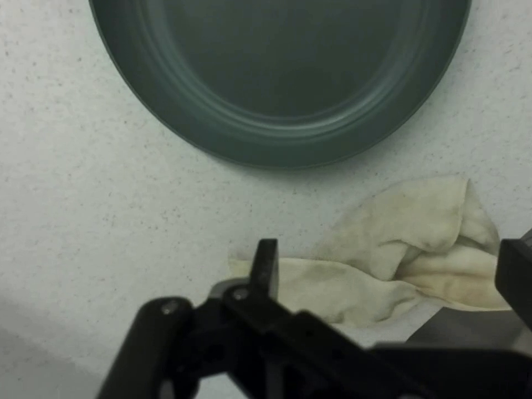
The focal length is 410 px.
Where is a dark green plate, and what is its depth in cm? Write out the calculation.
Location: (281, 81)
Opposite edges: (128, 83), (436, 83)
Apparent size = 436 - 128 = 308 px
True size ≈ 21.8 cm
Depth = focal length · true size / apparent size = 410 · 21.8 / 308 = 29.0 cm
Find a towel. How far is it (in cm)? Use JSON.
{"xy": [407, 251], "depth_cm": 33.9}
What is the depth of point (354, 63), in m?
0.308
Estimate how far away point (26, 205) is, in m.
0.368
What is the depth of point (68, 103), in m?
0.330
